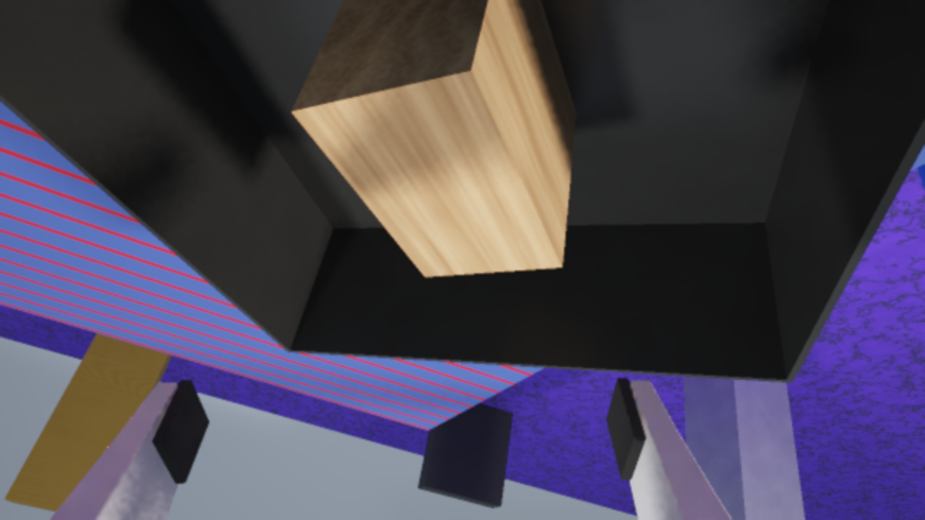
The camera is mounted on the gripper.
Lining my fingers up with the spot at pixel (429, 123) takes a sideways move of 0.5 centimeters right.
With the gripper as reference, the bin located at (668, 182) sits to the right.
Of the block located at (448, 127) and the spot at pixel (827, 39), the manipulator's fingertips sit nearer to the block located at (448, 127).
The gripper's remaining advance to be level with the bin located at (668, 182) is 12.3 centimeters.
